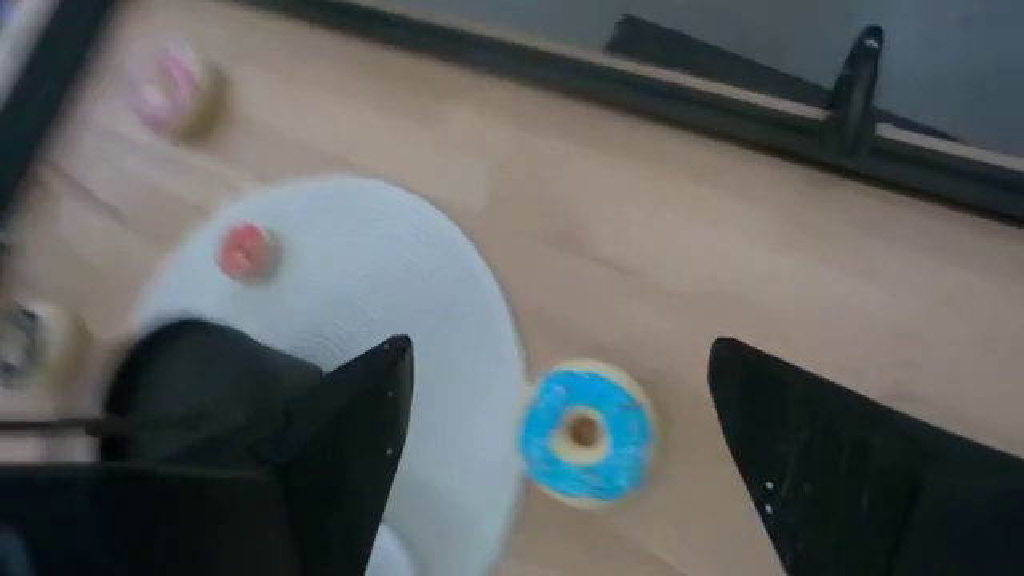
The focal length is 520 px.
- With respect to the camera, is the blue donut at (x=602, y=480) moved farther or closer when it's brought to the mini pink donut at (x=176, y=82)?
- farther
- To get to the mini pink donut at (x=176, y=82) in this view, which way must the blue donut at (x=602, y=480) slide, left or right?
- left
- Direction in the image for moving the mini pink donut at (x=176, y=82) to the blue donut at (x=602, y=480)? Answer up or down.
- down
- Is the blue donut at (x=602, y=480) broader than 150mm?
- no
